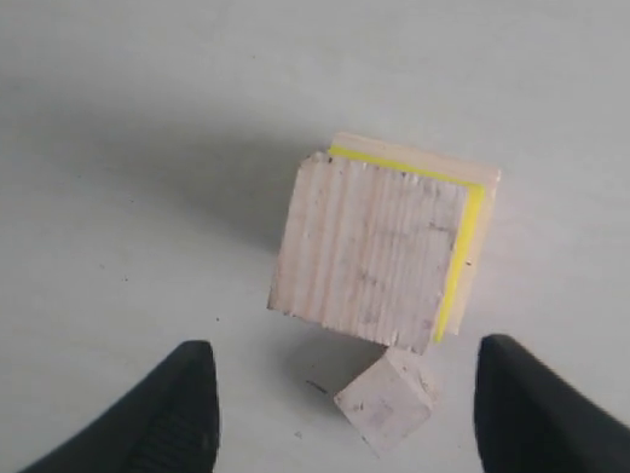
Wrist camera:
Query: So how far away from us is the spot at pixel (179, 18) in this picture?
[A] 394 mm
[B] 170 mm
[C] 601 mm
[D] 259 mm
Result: A
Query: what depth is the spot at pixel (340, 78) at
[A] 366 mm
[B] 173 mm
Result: A
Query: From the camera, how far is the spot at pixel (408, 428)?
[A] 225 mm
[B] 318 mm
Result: B
